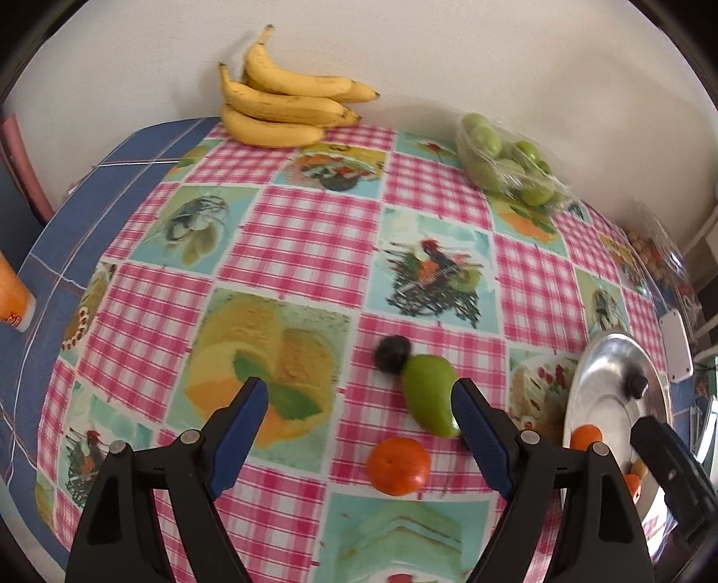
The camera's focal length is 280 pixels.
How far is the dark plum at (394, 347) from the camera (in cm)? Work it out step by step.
True size ≈ 2.7 cm
Edge pixels: (382, 372), (401, 335)
Size in pixels = √((401 − 382)² + (372 − 335)²) = 42 px
Depth = focal length × true size ÷ size in pixels = 280 × 2.7 ÷ 42 = 18.0 cm
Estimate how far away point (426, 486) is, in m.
0.150
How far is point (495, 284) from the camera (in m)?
0.233
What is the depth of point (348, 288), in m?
0.215
